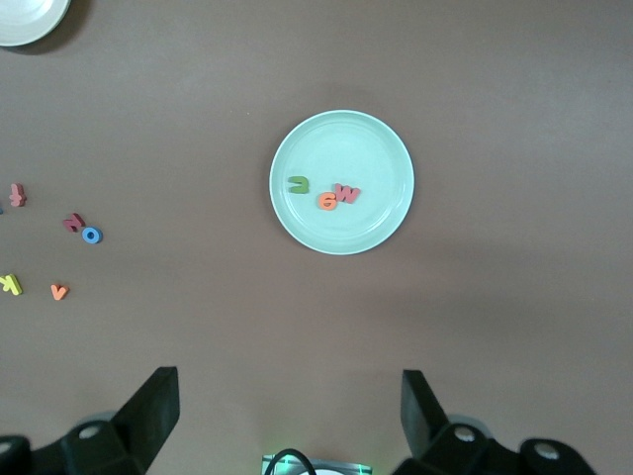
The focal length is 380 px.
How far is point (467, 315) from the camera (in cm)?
59.9
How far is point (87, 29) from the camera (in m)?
0.505
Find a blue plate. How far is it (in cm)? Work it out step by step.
Position in the image: (343, 147)
Edge pixels: (269, 182), (413, 182)
Size in pixels = 413 - 269 = 144 px
Physical size: about 19.9 cm
Distance from the camera = focal length * physical size / size in pixels = 380 * 19.9 / 144 = 52.5 cm
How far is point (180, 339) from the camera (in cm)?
62.2
